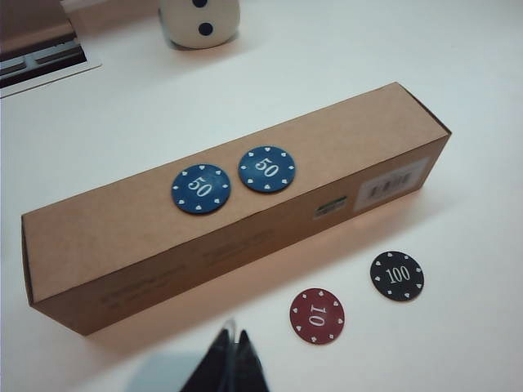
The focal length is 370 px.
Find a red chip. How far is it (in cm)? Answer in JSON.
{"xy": [316, 314], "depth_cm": 26.4}
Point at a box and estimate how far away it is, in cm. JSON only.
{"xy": [111, 251], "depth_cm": 22.1}
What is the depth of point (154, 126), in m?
0.364
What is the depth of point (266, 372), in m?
0.246
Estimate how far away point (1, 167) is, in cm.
33.8
